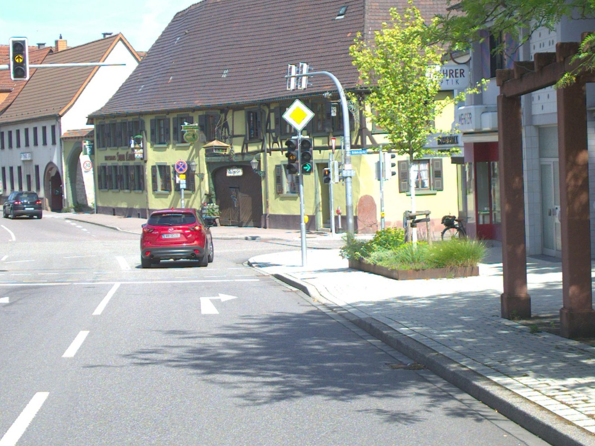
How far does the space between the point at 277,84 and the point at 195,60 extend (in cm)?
1044

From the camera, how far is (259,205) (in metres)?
69.0

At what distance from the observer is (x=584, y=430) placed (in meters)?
9.09

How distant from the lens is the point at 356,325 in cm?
1830

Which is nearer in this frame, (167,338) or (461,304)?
(167,338)

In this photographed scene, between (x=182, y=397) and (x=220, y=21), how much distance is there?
66.3 meters

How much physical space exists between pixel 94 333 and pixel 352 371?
4849 mm

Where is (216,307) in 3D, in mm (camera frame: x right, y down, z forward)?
(-1274, 1321, 21862)

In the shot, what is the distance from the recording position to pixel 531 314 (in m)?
17.0

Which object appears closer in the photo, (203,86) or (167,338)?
(167,338)

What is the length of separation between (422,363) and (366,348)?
1431 millimetres

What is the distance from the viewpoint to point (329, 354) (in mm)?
14795

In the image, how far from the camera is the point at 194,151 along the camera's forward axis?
73.7 meters

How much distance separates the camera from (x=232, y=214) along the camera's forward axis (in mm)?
70673

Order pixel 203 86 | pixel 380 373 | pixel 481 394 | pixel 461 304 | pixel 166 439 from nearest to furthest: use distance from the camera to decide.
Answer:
pixel 166 439
pixel 481 394
pixel 380 373
pixel 461 304
pixel 203 86

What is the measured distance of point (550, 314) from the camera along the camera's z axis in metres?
17.1

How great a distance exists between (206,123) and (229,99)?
176 centimetres

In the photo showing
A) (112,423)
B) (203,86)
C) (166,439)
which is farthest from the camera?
(203,86)

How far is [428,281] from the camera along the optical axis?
24668mm

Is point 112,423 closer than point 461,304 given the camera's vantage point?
Yes

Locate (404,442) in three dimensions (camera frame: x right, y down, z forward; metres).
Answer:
(0.71, 1.46, 9.28)

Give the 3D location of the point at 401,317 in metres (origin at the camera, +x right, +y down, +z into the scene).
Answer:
(1.34, 1.21, 17.94)

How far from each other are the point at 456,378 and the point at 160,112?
213ft
